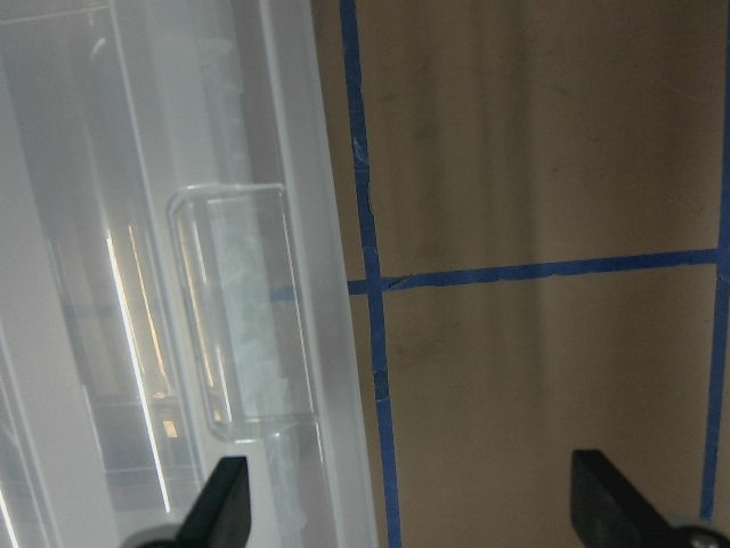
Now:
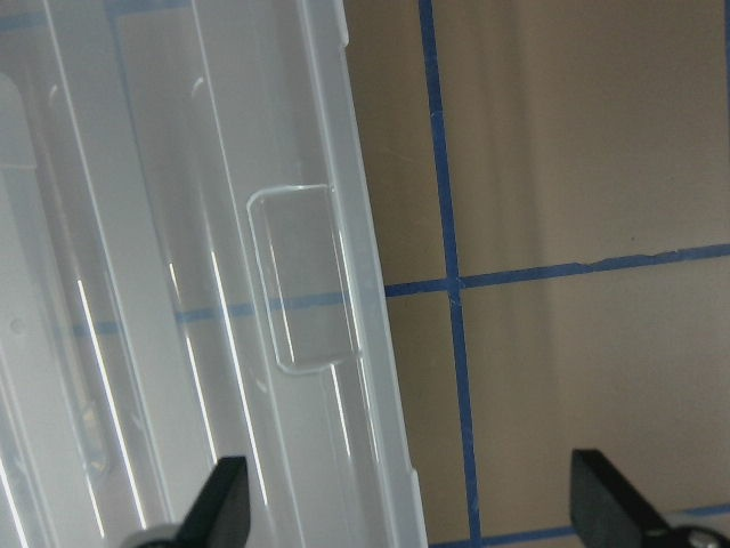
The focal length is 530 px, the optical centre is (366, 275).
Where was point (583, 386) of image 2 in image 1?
out of view
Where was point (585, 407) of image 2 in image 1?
out of view
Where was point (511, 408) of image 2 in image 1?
out of view
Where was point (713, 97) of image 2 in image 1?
out of view
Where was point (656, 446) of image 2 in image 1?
out of view
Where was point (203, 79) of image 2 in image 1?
out of view
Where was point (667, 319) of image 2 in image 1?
out of view
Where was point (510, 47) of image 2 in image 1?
out of view
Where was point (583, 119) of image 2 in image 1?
out of view
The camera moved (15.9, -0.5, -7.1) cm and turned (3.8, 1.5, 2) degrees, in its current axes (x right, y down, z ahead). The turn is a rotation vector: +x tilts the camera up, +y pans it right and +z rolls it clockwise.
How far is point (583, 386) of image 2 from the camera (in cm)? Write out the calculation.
Same point in image 1: out of view, so can't triangulate
Depth ≈ 45.1 cm
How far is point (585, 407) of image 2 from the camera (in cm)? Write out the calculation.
Same point in image 1: out of view, so can't triangulate
Depth ≈ 45.5 cm
